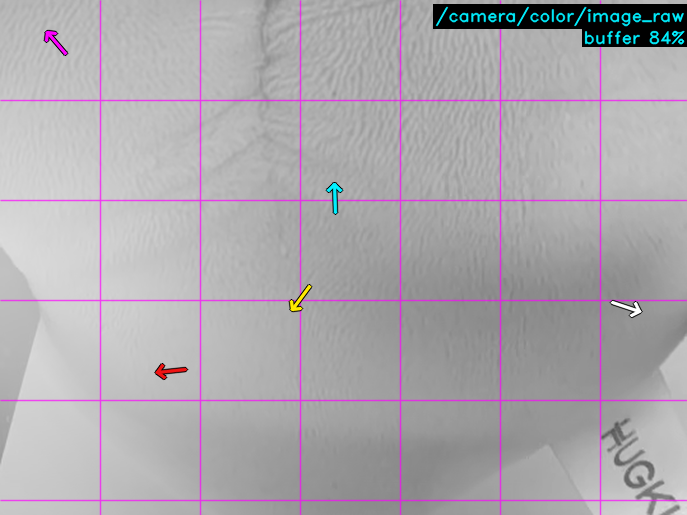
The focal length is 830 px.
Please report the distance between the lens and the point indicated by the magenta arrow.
0.082 m
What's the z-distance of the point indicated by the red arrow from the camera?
0.100 m
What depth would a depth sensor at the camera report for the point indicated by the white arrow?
0.097 m
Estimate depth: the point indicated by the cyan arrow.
0.084 m
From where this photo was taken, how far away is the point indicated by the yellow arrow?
0.092 m
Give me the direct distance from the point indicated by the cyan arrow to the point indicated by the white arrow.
0.039 m
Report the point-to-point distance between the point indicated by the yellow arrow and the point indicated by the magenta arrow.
0.038 m
